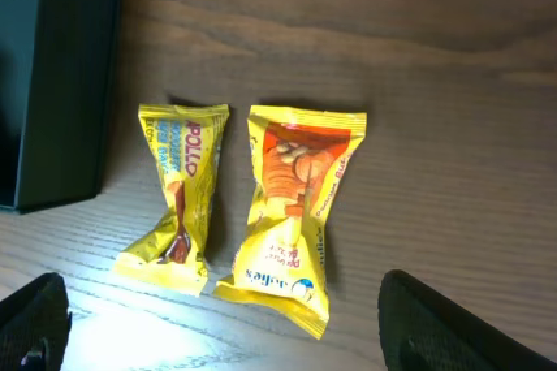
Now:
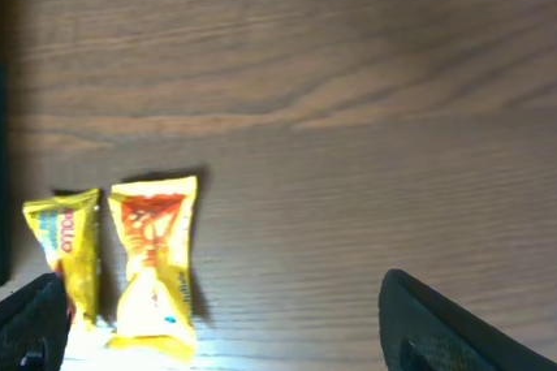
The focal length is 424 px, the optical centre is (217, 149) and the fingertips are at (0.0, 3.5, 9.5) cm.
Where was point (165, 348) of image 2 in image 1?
[290, 313]
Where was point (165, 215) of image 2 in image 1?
[326, 155]
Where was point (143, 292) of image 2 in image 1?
[280, 244]
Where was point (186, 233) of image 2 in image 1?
[337, 182]
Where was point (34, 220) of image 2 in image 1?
[151, 128]
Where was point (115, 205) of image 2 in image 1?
[256, 129]
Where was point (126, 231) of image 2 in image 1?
[269, 164]
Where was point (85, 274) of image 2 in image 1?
[201, 206]
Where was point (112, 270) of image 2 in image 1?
[229, 207]
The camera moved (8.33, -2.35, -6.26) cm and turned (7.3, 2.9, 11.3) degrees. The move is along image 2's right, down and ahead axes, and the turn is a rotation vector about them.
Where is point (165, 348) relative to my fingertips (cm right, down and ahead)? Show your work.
In image 1: (290, 313)
Lens distortion: small
Without the rotation = (290, 313) rotated by (-7.3, -2.9, -11.3) degrees = (309, 360)
Parallax in x = 309 - 165 = 144 px
Pixels from centre = 309 - 217 = 92 px
Depth = (focal length · move right - pixels from centre · move ahead) / parallax = (424 · 8.33 - 92 · (-6.26)) / 144 = (3531.92 - (-575.92)) / 144 = 4107.84 / 144 = 28.5 cm
Right of the camera = (x - centre x) · depth / focal length = (165 - 217) · 28.5 / 424 = -3.5 cm
Down from the camera = (y - centre y) · depth / focal length = (348 - 149) · 28.5 / 424 = 13.4 cm
Offset = (right, down, depth) - fingertips = (-3.5, 13.4, 28.5) - (0.0, 3.5, 9.5) = (-3.5, 9.9, 19.0) cm
Would closing now pinch that exact spot? no
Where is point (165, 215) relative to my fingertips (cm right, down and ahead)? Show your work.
In image 1: (326, 155)
Lens distortion: small
Without the rotation = (326, 155) rotated by (-7.3, -2.9, -11.3) degrees = (309, 189)
Parallax in x = 309 - 165 = 144 px
Pixels from centre = 309 - 217 = 92 px
Depth = (focal length · move right - pixels from centre · move ahead) / parallax = (424 · 8.33 - 92 · (-6.26)) / 144 = (3531.92 - (-575.92)) / 144 = 4107.84 / 144 = 28.5 cm
Right of the camera = (x - centre x) · depth / focal length = (165 - 217) · 28.5 / 424 = -3.5 cm
Down from the camera = (y - centre y) · depth / focal length = (215 - 149) · 28.5 / 424 = 4.4 cm
Offset = (right, down, depth) - fingertips = (-3.5, 4.4, 28.5) - (0.0, 3.5, 9.5) = (-3.5, 0.9, 19.0) cm
Would closing now pinch that exact spot? no
